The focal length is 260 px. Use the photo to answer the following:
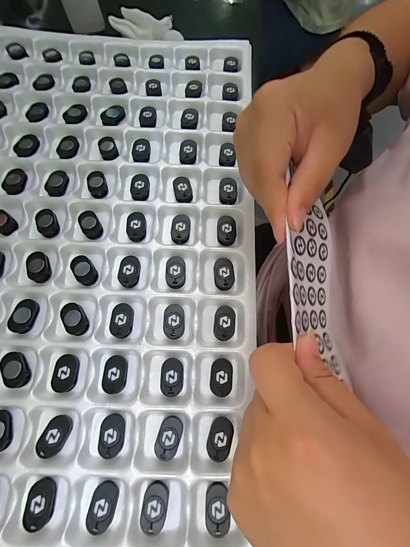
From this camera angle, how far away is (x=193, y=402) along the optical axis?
0.652 ft

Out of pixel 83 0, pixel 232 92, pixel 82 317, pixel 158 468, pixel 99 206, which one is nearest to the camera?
pixel 158 468

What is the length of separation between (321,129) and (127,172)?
0.184m

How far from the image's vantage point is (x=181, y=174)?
0.263 meters

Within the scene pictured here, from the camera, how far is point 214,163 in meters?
0.287

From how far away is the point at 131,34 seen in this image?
384 mm

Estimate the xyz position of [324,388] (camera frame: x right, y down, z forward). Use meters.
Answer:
(0.060, 0.058, 0.128)

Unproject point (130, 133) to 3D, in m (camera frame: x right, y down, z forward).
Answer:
(-0.078, -0.147, 0.271)

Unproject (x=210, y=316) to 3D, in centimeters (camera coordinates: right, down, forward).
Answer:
(0.5, 3.9, 23.0)

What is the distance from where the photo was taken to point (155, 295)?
0.221 m

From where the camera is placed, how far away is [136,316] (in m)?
0.227

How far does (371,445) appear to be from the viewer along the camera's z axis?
0.334ft

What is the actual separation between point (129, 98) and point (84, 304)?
22.8 cm

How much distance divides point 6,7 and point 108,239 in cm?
47.5

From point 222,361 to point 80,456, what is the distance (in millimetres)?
126

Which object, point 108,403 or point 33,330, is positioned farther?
point 33,330

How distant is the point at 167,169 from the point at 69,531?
302 millimetres

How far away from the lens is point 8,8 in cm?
40.5

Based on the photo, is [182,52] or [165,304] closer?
[165,304]

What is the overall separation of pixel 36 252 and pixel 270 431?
23.7 centimetres

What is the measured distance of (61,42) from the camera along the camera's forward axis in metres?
0.305

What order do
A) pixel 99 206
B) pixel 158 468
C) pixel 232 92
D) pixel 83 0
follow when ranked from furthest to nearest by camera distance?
pixel 83 0 > pixel 232 92 > pixel 99 206 > pixel 158 468

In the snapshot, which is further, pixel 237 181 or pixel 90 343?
pixel 237 181
